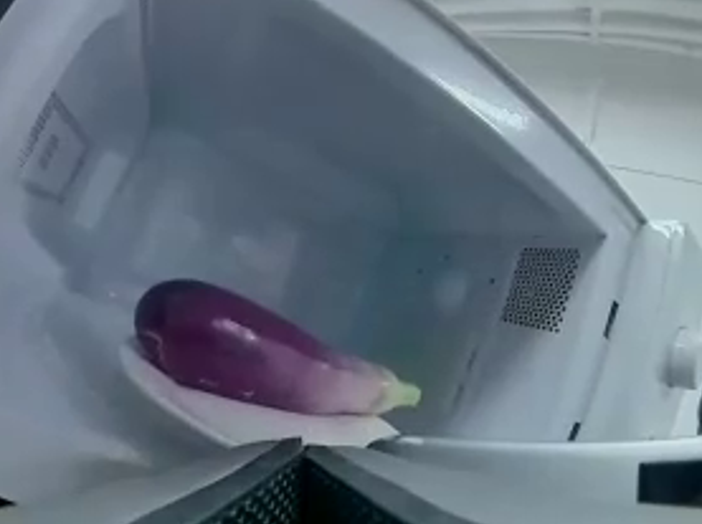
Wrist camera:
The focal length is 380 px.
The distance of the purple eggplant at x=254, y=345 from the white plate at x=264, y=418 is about 32 millimeters.
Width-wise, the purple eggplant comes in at 38 millimeters.
